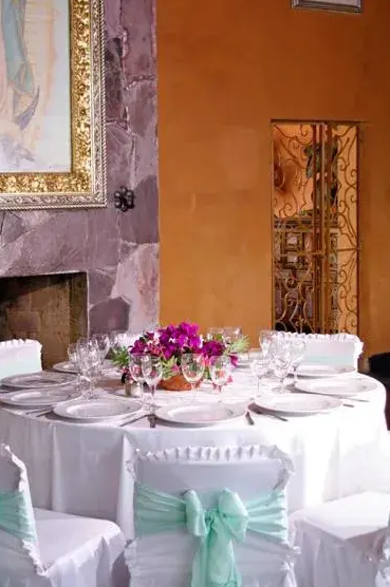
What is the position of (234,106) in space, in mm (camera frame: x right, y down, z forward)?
(258, -1240, 7100)

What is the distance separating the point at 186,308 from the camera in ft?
23.0

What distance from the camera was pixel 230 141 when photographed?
7.11m

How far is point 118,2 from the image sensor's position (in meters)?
6.25

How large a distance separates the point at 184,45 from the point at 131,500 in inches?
155

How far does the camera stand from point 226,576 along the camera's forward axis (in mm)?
3032

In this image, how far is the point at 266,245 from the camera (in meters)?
7.41

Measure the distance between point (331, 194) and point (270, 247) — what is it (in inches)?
32.0

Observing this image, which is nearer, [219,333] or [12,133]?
[219,333]

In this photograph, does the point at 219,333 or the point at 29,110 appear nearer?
the point at 219,333

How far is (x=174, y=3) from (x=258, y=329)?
87.9 inches

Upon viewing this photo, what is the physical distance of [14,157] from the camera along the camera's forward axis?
5.87 metres

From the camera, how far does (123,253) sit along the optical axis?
6412 mm

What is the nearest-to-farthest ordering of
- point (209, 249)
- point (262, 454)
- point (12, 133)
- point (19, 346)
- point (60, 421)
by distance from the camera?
point (262, 454) < point (60, 421) < point (19, 346) < point (12, 133) < point (209, 249)

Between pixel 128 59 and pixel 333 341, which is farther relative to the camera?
pixel 128 59

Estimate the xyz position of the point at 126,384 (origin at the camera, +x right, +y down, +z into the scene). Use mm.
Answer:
(-257, 341, 4010)

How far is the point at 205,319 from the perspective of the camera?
23.4ft

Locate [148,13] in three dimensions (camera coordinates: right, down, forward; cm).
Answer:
(-28, -167, 638)

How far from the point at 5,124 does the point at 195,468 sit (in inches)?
130

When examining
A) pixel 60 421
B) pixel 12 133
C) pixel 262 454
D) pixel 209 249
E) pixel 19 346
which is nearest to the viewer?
pixel 262 454

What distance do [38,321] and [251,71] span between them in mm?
2196

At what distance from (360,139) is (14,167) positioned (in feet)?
10.1

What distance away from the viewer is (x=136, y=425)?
3585mm
